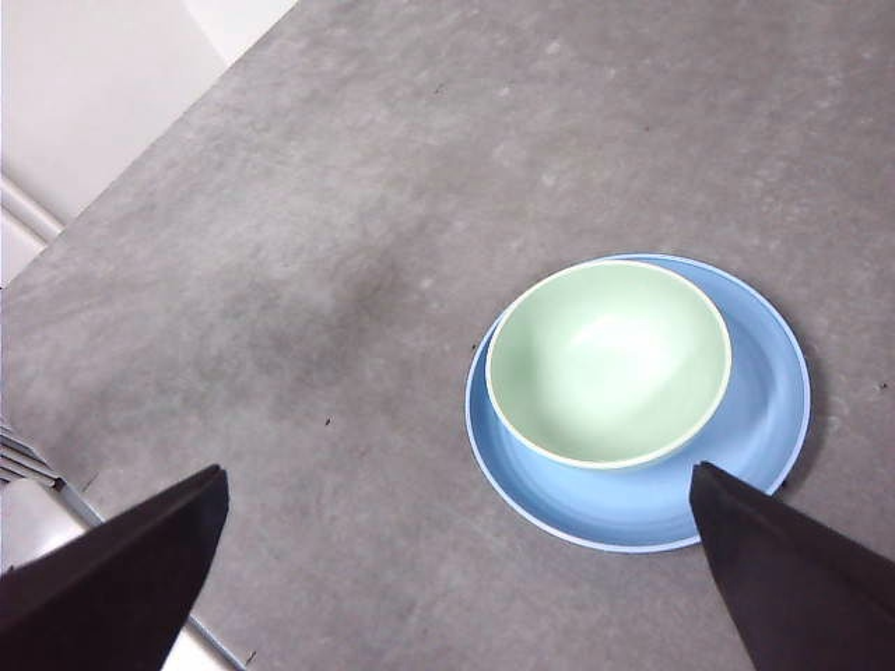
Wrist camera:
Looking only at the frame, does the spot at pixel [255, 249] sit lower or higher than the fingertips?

higher

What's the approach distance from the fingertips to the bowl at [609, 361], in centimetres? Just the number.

28.5

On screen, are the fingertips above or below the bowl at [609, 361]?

below

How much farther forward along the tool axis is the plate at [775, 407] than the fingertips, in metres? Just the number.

0.223

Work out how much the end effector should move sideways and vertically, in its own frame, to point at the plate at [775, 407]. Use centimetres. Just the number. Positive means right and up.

[+18.3, -10.1]

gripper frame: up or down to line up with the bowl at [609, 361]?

down

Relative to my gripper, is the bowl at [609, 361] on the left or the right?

right

